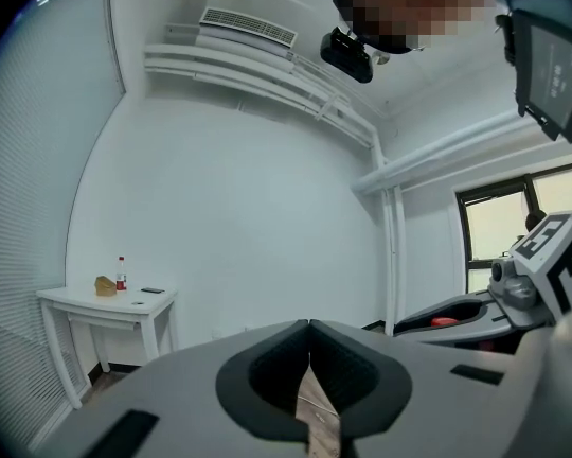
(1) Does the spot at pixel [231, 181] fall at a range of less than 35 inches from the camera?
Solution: no
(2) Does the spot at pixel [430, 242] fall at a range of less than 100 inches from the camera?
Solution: yes
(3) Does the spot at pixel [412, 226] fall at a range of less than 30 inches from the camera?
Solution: no
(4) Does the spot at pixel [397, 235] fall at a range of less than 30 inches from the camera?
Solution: no
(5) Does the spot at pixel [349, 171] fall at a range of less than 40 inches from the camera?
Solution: no
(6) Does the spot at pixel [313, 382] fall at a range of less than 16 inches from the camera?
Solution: no
